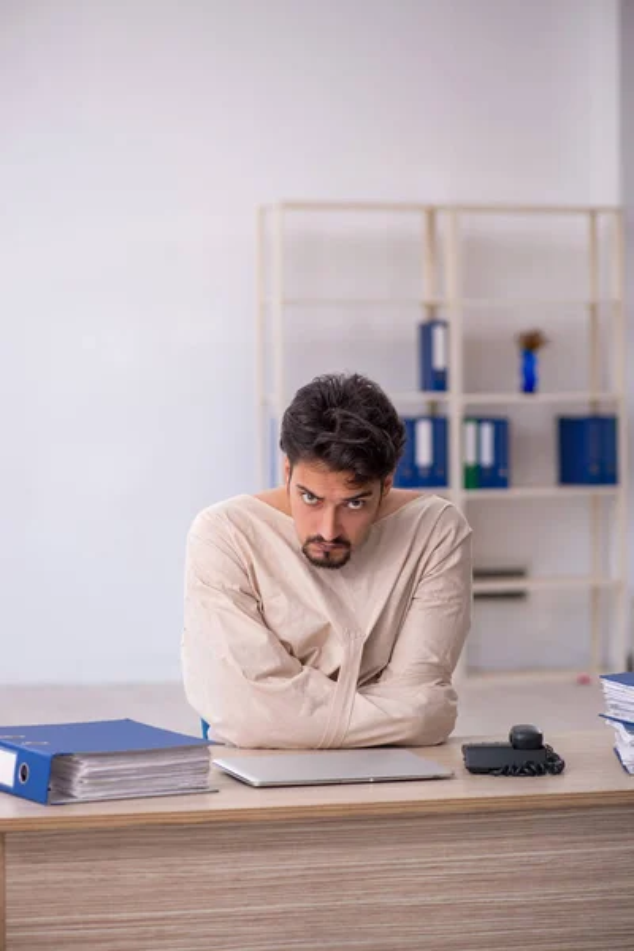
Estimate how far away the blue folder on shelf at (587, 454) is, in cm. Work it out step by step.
Opposite edges: (587, 415), (587, 485)
Real span across the view ≈ 31.6 cm
Apparent span = 485 - 415 = 70 px
Focal length ≈ 1410 px
Distance from the camera = focal length * real span / apparent span = 1410 * 31.6 / 70 = 636.5 cm
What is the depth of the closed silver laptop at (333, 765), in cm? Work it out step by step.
Opposite edges: (219, 769), (446, 766)
Real span across the view ≈ 31.4 cm
Apparent span = sqrt((446 - 219)^2 + (769 - 766)^2) = 227 px
Distance from the camera = focal length * real span / apparent span = 1410 * 31.4 / 227 = 195.0 cm
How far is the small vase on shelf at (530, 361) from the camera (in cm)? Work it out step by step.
Opposite edges: (532, 329), (532, 394)
Real span across the view ≈ 29.6 cm
Apparent span = 394 - 329 = 65 px
Distance from the camera = focal length * real span / apparent span = 1410 * 29.6 / 65 = 642.1 cm
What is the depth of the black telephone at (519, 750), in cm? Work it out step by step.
Opposite edges: (463, 759), (563, 759)
Real span across the view ≈ 14.0 cm
Apparent span = 563 - 463 = 100 px
Distance from the camera = focal length * real span / apparent span = 1410 * 14.0 / 100 = 197.4 cm
